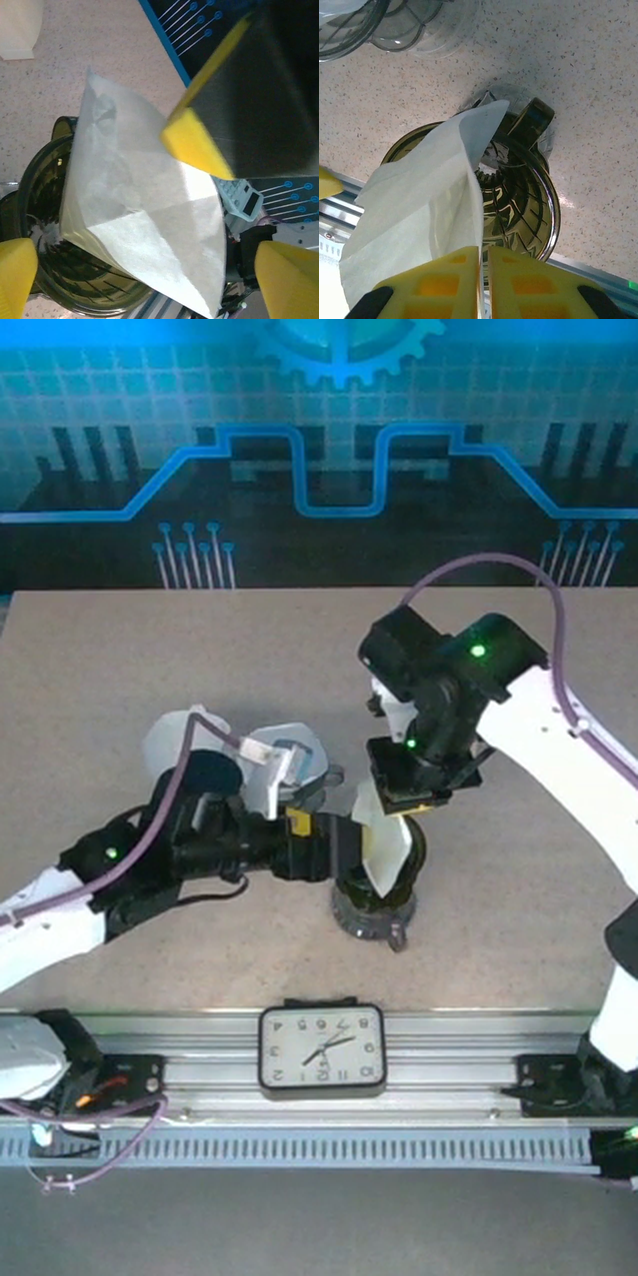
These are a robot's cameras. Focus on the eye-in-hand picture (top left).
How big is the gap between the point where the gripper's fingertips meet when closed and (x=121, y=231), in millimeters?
29

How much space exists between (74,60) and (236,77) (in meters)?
0.386

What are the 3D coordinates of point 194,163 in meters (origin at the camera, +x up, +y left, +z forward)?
(-0.002, -0.015, 0.115)

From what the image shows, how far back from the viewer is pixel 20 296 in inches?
3.16

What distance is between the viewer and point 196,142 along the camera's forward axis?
10.1 cm

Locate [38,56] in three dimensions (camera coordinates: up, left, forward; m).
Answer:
(0.148, 0.175, 0.359)

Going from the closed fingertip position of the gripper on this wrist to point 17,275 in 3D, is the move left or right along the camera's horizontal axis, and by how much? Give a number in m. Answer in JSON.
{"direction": "left", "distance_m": 0.040}

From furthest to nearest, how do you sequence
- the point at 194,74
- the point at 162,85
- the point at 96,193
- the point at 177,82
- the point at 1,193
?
the point at 194,74 > the point at 177,82 > the point at 162,85 > the point at 1,193 > the point at 96,193

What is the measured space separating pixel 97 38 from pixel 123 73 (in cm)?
7.8

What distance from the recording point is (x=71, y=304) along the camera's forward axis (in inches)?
4.60

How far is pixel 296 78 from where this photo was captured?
7.7 centimetres

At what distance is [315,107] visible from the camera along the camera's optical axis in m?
0.079

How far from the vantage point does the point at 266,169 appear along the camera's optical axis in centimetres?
9.6

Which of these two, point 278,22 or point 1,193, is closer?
point 278,22

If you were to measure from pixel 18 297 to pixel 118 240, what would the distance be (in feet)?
0.160

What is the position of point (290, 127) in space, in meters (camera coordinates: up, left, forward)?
(0.010, -0.041, 0.084)

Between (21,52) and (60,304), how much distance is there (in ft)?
1.118

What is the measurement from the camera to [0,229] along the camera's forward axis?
0.170 m

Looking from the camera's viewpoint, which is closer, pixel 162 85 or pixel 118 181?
pixel 118 181

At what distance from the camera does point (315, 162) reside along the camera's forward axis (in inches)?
3.46

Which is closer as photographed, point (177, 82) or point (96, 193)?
point (96, 193)

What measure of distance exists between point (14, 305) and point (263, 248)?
83mm

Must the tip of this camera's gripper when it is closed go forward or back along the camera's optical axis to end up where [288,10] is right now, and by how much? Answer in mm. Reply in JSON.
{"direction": "back", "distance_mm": 23}

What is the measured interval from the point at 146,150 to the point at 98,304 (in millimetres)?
83

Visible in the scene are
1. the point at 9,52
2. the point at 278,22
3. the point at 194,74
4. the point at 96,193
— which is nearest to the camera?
the point at 278,22

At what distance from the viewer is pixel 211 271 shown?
0.436 ft

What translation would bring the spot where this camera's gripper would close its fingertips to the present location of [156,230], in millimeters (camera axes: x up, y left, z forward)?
(0, -4, 31)
